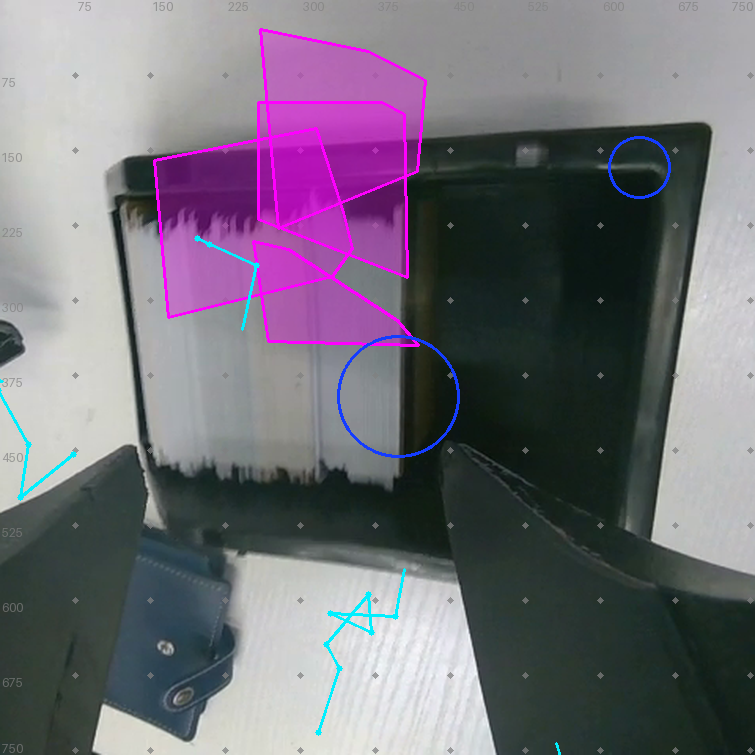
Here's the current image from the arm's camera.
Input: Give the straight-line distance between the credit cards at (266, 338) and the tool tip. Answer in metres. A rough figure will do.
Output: 0.05
